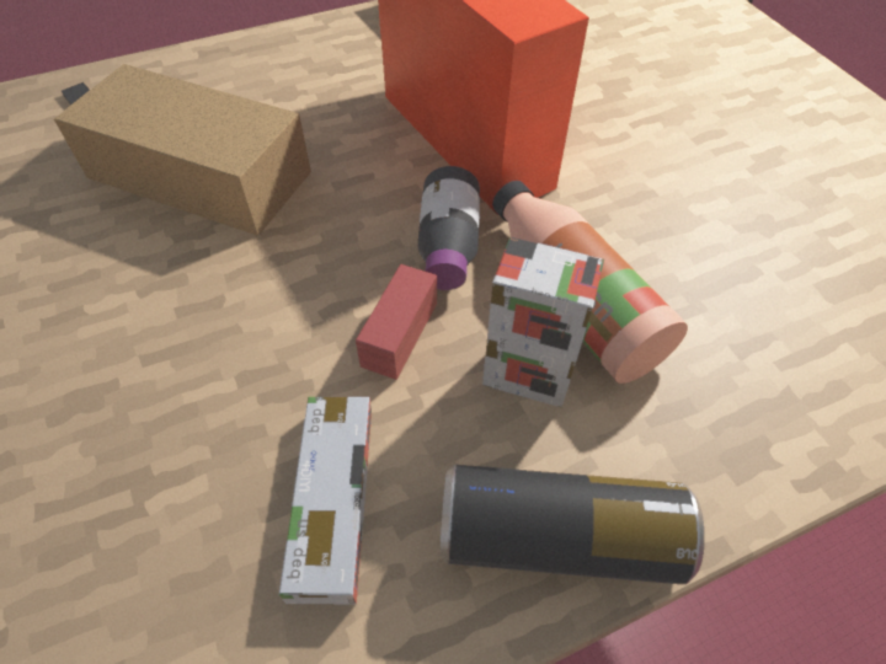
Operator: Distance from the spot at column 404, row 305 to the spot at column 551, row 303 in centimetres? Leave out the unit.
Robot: 12.1
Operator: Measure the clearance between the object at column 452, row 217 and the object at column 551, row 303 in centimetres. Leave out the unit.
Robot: 4.7
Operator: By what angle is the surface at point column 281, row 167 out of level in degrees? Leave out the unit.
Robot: 90
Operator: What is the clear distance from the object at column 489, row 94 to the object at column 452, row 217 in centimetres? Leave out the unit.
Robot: 0.9
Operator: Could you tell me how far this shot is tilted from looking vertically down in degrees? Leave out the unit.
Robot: 36
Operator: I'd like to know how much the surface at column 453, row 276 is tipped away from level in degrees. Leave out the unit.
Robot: 90
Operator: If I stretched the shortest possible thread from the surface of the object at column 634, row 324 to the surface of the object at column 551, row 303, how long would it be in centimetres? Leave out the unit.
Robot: 0.6
